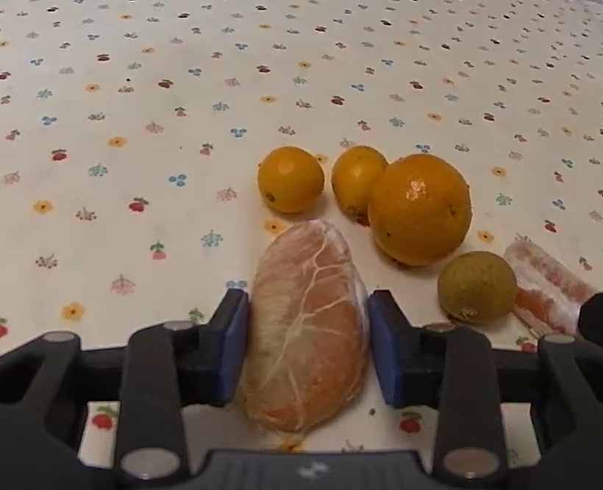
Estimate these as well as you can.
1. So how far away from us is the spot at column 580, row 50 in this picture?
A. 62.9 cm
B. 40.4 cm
B
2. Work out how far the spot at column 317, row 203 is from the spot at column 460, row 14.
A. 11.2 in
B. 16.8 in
A
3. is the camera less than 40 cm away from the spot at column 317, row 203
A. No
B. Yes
B
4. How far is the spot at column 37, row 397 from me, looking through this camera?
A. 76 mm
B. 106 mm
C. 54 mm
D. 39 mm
A
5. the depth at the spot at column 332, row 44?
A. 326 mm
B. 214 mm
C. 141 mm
A
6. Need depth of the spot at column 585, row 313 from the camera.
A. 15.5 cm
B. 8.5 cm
A
